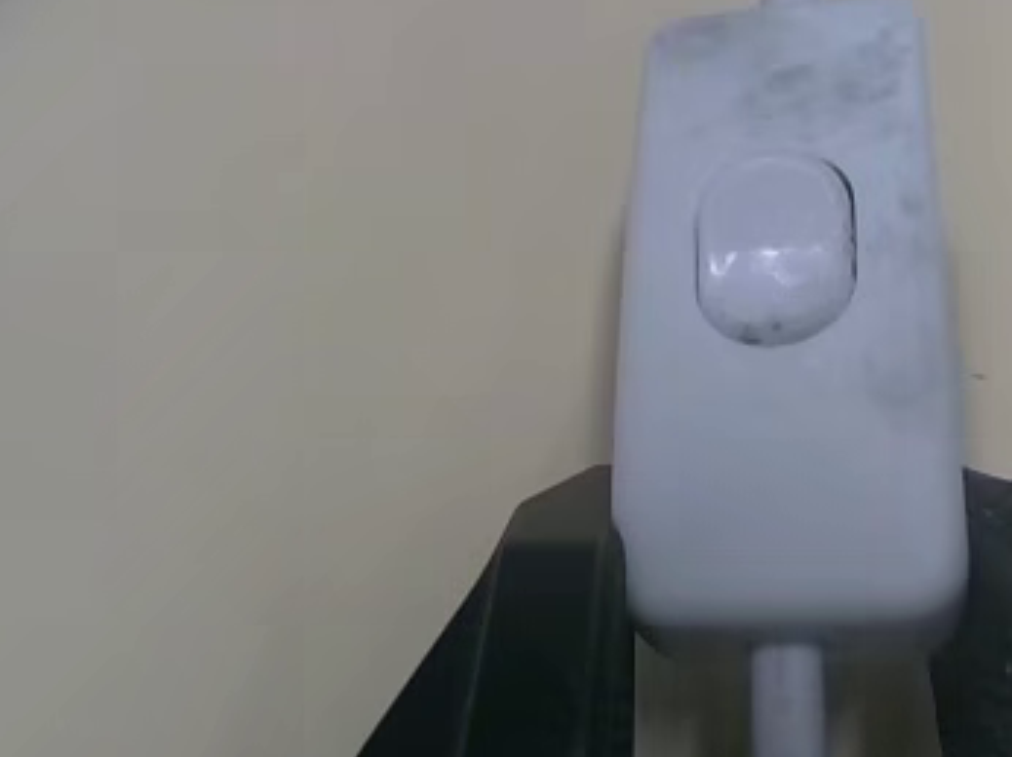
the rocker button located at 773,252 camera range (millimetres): 84
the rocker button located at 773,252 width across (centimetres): 1.2
